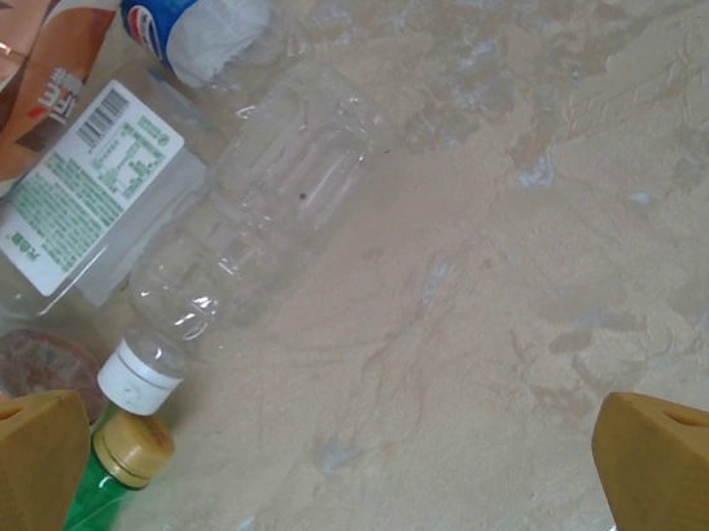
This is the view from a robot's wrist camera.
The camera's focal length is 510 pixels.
**Question:** Figure out whether the green bottle lies left or right of the hand. Use a full sentence.
**Answer:** Aligning the TCP with the green bottle requires a shift to the left.

**Question:** Given the wrist camera frame, should the end effector be moved up or down to point directly at the green bottle? Use a full sentence.
**Answer:** In image space, the end effector points at the green bottle after moving down.

**Question:** The green bottle: still ahead of the fingertips after they advance 10cm in the direction they face? Yes or no?
**Answer:** No

